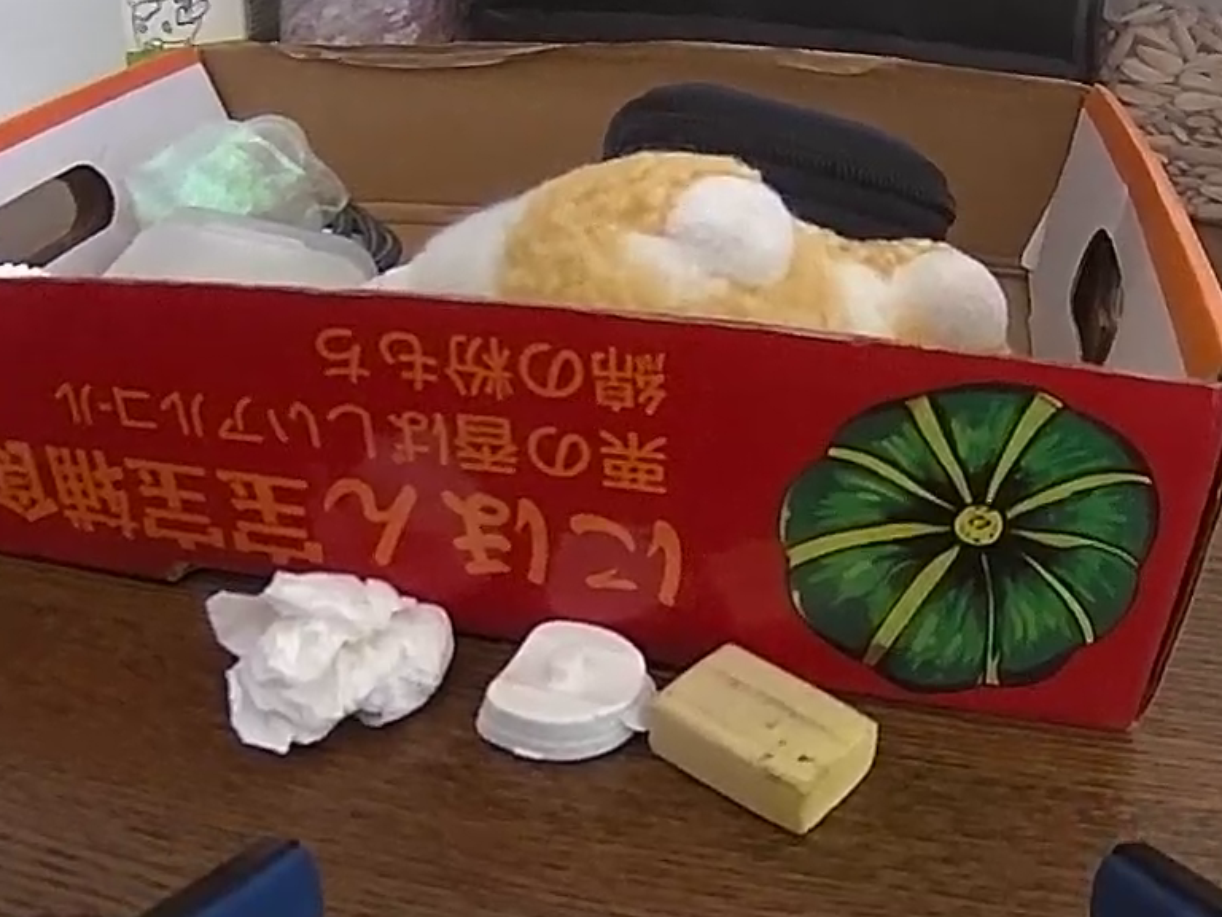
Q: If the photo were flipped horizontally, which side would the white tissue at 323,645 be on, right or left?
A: right
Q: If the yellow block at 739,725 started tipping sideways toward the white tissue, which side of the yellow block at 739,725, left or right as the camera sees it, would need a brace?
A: left
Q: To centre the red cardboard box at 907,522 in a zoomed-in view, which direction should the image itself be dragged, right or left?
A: left
